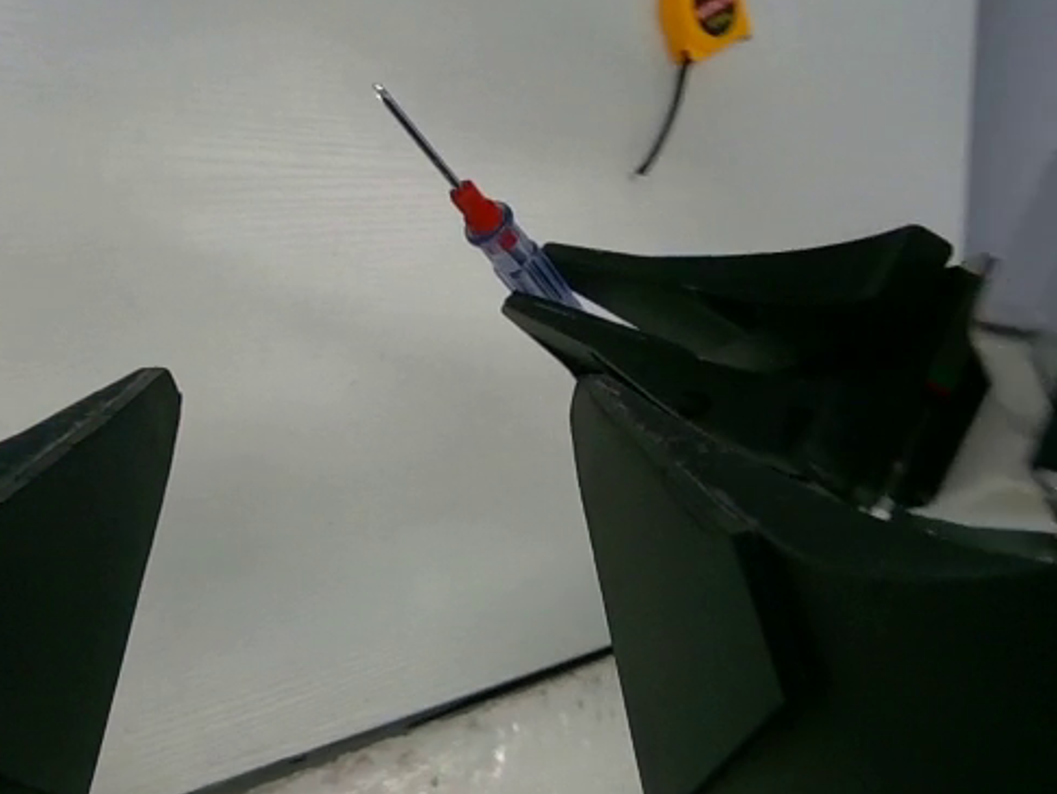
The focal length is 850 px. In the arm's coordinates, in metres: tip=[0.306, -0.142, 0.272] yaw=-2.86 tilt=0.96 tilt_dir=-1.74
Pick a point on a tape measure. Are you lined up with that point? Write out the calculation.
Tape measure: at (701, 1)
Where the gripper would land if lowered straight down: (84, 299)
Offset right in the image: about 0.349 m
Offset up in the image: about 0.172 m
Image right, in the arm's axes = (cos(yaw), sin(yaw)) = (cos(-2.86), sin(-2.86)) = (-0.961, -0.278)
Image up, in the arm's axes = (-sin(yaw), cos(yaw)) = (0.278, -0.961)
Move = offset right * image right + offset up * image up = 0.349 * (-0.961, -0.278) + 0.172 * (0.278, -0.961) = (-0.288, -0.262) m
New position = tip + move = (0.306, -0.142) + (-0.288, -0.262) = (0.018, -0.404) m
Distance to move = sqrt((-0.288)^2 + (-0.262)^2) = 0.389 m
Lined up (within 0.02 m)? 0.389 >= 0.02, so no
